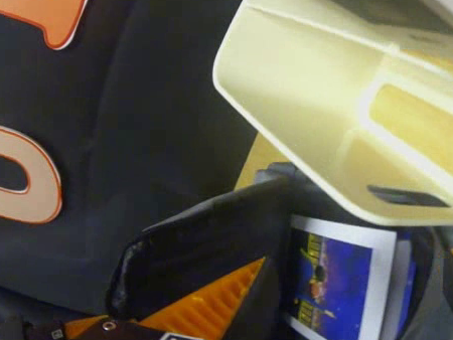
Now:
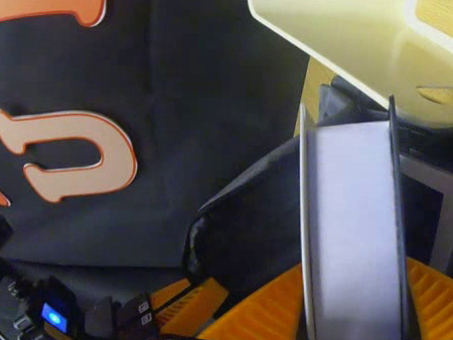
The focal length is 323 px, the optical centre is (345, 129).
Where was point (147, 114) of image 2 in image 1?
[83, 157]
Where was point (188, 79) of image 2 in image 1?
[131, 132]
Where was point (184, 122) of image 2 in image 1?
[117, 174]
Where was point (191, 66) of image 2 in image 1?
[137, 119]
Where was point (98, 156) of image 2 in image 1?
[25, 184]
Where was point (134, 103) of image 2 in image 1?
[73, 141]
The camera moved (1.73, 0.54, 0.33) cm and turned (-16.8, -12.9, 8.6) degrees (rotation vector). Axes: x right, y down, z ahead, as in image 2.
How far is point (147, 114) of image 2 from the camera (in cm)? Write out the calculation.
Match in image 1: (83, 157)
Lens distortion: too large to triangulate
Depth by eye ≈ 46.8 cm
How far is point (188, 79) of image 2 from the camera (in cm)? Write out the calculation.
Match in image 1: (131, 132)
Lens distortion: too large to triangulate
Depth by eye ≈ 47.6 cm
